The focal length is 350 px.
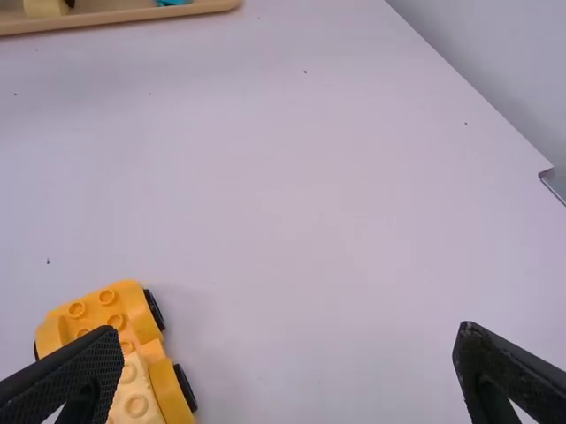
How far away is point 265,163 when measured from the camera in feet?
0.954

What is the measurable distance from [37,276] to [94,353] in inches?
6.93

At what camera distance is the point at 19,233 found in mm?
231

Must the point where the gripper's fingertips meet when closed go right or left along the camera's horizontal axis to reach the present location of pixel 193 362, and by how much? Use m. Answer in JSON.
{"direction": "left", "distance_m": 0.055}

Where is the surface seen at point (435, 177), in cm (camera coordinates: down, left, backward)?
(-3.5, -13.6, -31.0)

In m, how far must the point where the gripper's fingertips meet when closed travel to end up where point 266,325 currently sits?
0.133

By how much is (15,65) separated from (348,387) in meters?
0.385

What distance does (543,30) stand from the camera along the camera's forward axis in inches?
13.32

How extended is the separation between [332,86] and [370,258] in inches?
7.61

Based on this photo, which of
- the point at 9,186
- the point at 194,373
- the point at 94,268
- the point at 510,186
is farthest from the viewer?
the point at 510,186

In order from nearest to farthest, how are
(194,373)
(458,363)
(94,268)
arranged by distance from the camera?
(458,363) < (194,373) < (94,268)

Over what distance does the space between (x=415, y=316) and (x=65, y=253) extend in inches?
9.45

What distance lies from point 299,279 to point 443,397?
0.115 m

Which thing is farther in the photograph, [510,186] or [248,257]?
[510,186]

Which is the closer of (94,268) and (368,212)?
(94,268)

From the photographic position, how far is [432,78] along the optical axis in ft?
1.276

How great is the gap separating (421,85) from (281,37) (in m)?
0.164

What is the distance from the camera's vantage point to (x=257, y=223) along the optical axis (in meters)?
0.260

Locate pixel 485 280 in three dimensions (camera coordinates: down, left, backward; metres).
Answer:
(0.049, -0.152, -0.261)

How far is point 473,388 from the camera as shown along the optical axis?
85mm

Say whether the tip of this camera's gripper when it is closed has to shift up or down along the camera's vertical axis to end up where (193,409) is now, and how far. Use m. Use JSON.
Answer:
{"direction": "down", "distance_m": 0.066}

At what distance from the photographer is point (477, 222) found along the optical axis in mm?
290

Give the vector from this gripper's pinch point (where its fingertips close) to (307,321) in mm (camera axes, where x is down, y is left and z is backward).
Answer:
(34, -14, -132)

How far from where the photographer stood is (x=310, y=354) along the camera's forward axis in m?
0.217

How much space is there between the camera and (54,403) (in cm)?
6.9

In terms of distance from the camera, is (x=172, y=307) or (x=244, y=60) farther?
(x=244, y=60)

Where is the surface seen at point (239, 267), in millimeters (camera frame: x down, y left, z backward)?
(35, 31, -240)
